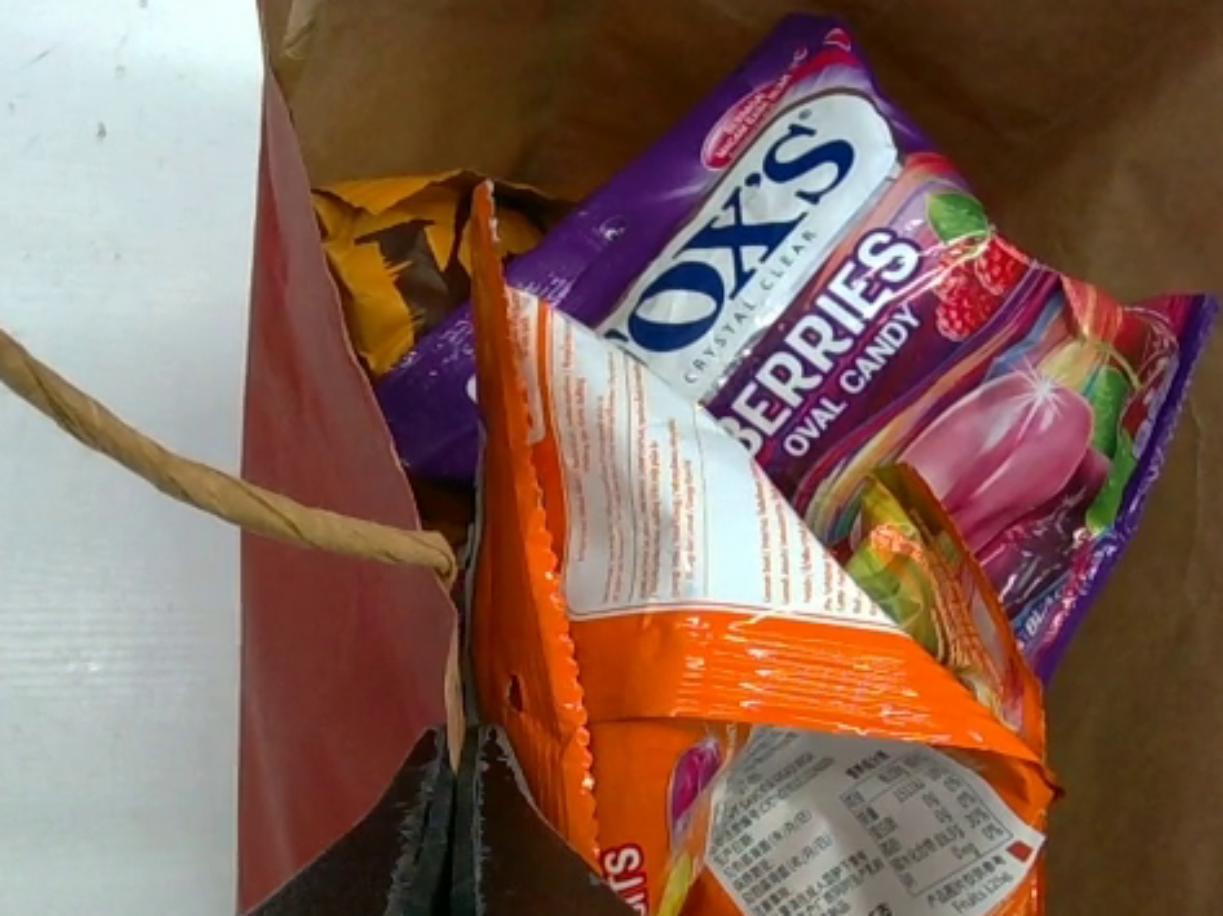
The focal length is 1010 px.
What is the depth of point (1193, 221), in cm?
21.8
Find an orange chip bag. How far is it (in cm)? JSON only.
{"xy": [699, 689], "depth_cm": 13.4}
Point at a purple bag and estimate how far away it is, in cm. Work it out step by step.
Position in the image: (792, 257)
Endpoints: (652, 150), (1139, 509)
Span in pixels = √((1139 − 652)² + (509 − 150)²) = 605 px
Physical span ≈ 13.1 cm
Distance = focal length × physical span ÷ span in pixels = 1010 × 13.1 ÷ 605 = 21.9 cm
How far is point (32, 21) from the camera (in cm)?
38.5
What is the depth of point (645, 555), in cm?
14.3
